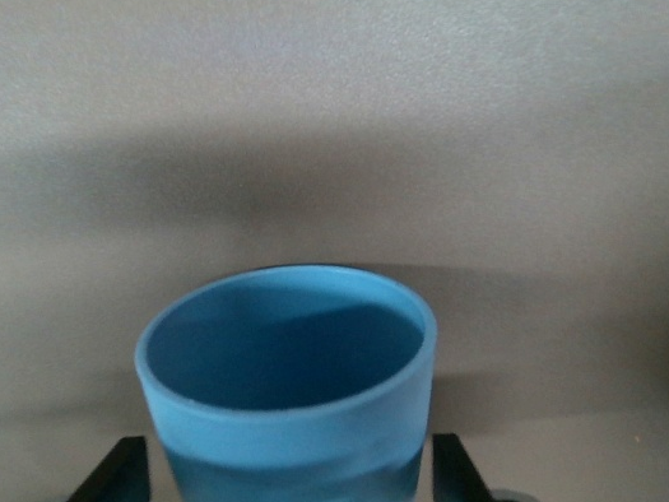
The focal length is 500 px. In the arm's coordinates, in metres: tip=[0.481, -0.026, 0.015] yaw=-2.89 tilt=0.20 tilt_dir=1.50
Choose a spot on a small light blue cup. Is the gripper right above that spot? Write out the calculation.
Small light blue cup: pixel (286, 375)
Going straight down, the gripper lands at: (291, 447)
Offset right in the image ≈ -0.004 m
Offset up in the image ≈ 0.018 m
Image right, in the arm's axes = (cos(yaw), sin(yaw)) = (cos(-2.89), sin(-2.89)) = (-0.969, -0.249)
Image up, in the arm's axes = (-sin(yaw), cos(yaw)) = (0.249, -0.969)
Move = offset right × image right + offset up × image up = -0.004 × (-0.969, -0.249) + 0.018 × (0.249, -0.969) = (0.008, -0.016) m
Goal = tip + move = (0.481, -0.026) + (0.008, -0.016) = (0.489, -0.042) m
Length of the move = √(0.008² + (-0.016)²) = 0.018 m
Lined up (within 0.02 m)? 0.018 < 0.02, so yes
